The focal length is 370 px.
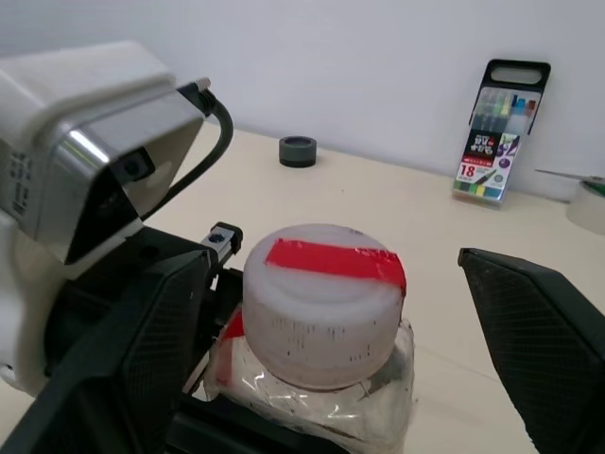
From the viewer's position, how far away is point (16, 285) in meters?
0.099

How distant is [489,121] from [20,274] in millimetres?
607

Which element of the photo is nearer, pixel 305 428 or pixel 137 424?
pixel 137 424

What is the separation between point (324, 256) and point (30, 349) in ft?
0.306

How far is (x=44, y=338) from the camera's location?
0.379 feet

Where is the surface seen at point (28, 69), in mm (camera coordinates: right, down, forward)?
(-56, -33, 77)

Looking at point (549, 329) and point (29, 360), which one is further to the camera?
point (29, 360)

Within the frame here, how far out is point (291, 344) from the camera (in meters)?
0.082

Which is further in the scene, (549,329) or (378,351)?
(378,351)

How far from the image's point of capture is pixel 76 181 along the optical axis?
0.078 m

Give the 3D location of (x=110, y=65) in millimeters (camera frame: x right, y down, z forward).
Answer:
(-45, -39, 90)

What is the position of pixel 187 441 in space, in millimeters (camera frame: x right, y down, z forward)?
(-32, 61, 107)

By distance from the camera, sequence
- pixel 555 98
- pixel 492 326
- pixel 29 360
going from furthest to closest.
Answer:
pixel 555 98 > pixel 29 360 > pixel 492 326

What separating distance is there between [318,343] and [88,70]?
0.265ft

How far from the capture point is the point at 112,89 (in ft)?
0.283

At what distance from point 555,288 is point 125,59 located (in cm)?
11.0

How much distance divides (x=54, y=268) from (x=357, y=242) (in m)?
0.088

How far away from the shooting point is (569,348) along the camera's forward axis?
0.062 m

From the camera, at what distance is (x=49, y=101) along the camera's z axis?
75 millimetres

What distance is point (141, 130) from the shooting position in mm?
87

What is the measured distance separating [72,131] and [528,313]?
99 mm

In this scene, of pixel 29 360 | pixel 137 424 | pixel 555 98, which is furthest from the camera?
pixel 555 98

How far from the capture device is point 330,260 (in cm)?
8.9
